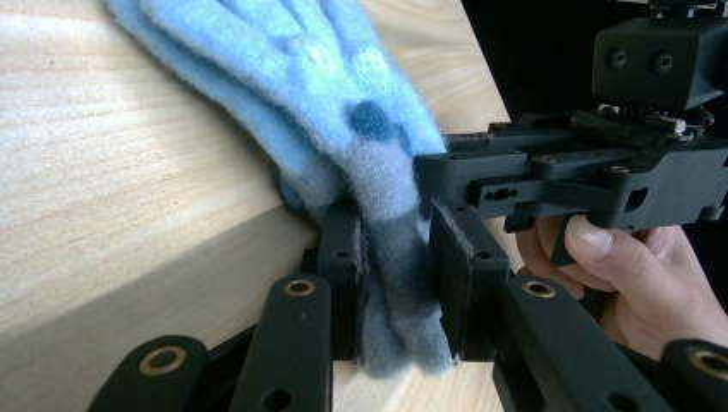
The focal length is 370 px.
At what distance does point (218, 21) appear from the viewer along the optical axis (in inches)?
3.47

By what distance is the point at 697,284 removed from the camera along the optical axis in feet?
0.57

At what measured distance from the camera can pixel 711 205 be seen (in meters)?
0.14

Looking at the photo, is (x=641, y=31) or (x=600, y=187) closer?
(x=600, y=187)

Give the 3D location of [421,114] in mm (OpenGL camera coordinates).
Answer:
(19, 30, -122)

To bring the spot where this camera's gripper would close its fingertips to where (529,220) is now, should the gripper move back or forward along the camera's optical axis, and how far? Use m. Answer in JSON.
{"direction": "forward", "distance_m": 0.056}

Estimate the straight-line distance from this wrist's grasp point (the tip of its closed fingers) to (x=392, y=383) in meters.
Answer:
0.05

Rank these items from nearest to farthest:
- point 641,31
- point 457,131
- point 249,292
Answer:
point 249,292 → point 641,31 → point 457,131

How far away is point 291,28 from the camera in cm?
10.3

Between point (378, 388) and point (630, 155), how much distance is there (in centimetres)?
12.3

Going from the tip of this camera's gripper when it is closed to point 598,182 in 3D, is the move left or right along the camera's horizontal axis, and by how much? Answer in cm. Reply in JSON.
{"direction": "right", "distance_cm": 7.3}

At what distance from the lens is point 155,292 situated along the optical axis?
7.2 cm

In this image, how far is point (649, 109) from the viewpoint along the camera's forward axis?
15.8cm

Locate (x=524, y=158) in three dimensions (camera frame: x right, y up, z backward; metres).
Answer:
(0.055, 0.016, -0.129)

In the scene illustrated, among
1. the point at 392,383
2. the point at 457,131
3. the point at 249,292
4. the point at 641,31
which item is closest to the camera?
the point at 249,292

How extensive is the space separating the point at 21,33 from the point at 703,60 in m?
0.20

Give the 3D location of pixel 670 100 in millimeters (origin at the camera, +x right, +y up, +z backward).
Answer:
(121, 42, -146)

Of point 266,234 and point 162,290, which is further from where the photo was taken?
point 266,234

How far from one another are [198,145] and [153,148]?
11 mm

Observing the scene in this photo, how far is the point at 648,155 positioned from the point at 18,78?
17.5 cm

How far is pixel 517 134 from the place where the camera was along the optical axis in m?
0.16

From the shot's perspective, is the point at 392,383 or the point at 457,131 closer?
the point at 392,383

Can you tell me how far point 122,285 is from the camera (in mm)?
67

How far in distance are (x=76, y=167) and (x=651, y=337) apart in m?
0.23

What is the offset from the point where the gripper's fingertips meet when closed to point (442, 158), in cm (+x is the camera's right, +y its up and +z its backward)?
(1.5, 2.3, -0.5)

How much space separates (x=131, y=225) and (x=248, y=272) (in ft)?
0.09

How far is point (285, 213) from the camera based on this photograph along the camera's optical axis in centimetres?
10.2
